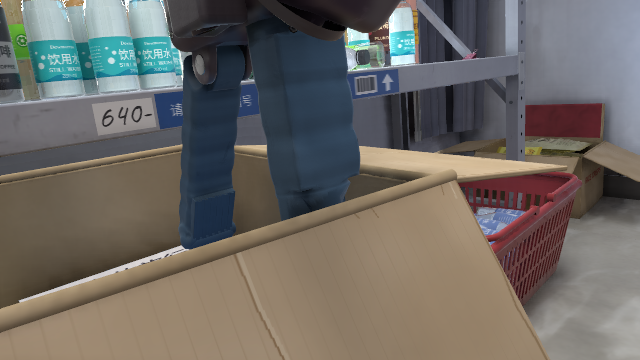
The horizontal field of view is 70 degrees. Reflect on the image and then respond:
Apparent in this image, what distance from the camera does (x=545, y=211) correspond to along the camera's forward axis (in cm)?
84.5

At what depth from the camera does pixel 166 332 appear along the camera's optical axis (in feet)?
0.48

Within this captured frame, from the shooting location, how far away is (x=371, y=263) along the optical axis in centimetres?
19.4

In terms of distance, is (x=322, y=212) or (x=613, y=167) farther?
(x=613, y=167)

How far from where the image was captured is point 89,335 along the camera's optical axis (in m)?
0.14

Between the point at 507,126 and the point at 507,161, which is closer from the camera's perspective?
the point at 507,161

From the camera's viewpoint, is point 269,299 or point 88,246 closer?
point 269,299

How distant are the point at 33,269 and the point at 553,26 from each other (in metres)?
1.69

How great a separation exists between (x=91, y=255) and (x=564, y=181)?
98.7cm

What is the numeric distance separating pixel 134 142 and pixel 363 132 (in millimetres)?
752

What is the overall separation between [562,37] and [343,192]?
1.64 metres

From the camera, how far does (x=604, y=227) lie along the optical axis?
4.261 ft

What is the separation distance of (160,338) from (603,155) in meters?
1.53

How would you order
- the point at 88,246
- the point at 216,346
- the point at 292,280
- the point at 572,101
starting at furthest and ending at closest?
the point at 572,101
the point at 88,246
the point at 292,280
the point at 216,346

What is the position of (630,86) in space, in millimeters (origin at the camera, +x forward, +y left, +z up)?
(1454, -980, 295)

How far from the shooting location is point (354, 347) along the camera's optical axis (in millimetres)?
174

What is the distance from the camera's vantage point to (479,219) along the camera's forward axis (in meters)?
1.01

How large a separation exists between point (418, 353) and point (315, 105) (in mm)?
113

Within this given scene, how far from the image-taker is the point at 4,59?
0.54 meters

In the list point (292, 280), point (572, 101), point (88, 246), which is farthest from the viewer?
point (572, 101)

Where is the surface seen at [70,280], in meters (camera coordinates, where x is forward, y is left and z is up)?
(0.404, 0.219, -0.088)

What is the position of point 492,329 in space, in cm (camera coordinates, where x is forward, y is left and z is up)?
(21.0, -7.9, -6.8)

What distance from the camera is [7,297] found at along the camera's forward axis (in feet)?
1.24
